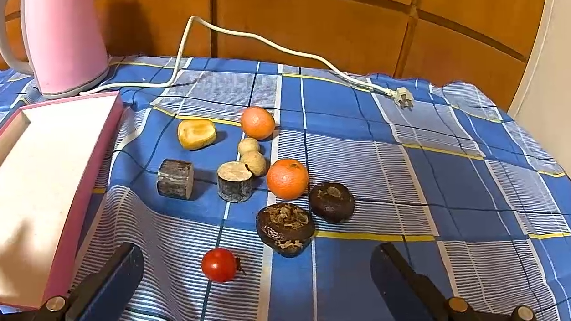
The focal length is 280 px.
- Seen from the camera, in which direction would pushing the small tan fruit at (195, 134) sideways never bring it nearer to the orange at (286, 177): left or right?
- left
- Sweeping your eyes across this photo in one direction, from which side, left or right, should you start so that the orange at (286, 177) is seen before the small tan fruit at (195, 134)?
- right
